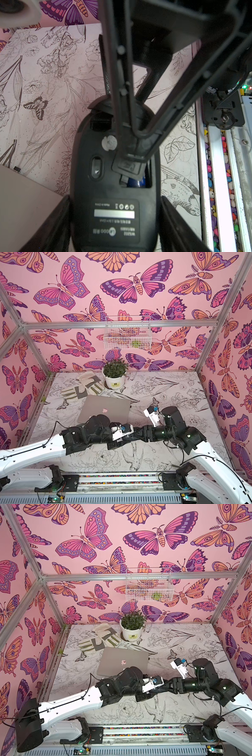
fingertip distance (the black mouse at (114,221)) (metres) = 0.018
